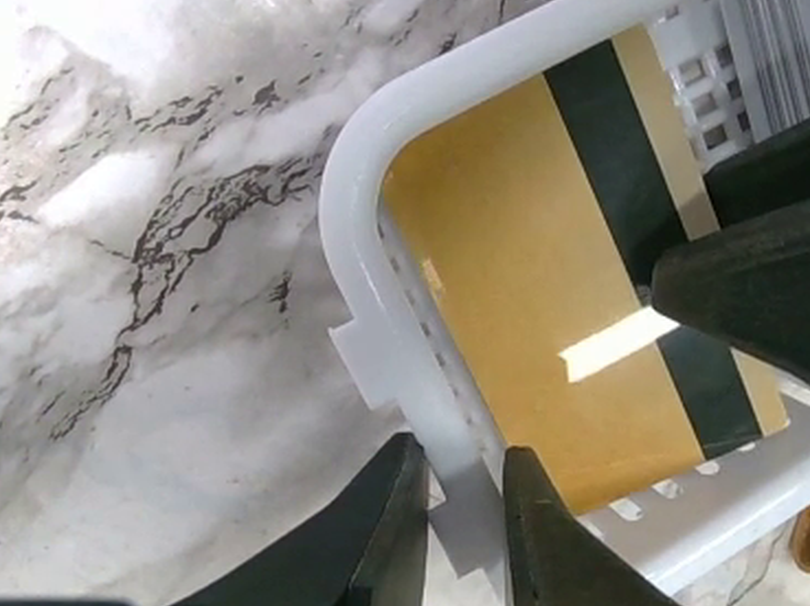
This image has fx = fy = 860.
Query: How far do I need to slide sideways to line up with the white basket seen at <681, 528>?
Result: 4.4 centimeters right.
